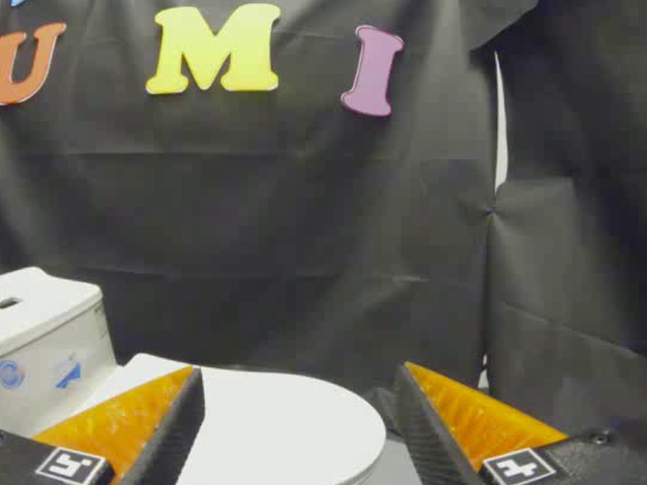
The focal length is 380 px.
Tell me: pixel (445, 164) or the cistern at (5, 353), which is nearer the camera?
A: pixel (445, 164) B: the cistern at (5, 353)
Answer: B
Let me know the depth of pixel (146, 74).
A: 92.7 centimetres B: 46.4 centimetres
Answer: A
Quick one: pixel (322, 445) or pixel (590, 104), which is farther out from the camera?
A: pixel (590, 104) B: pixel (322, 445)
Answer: A
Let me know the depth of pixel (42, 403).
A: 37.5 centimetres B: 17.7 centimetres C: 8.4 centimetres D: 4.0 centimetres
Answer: A
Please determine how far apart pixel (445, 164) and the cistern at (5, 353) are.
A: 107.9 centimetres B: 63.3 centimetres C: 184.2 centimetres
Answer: A
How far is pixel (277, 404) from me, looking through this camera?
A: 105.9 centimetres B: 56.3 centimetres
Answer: B
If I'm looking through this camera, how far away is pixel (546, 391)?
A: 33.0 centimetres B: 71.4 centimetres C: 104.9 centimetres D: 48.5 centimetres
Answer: B
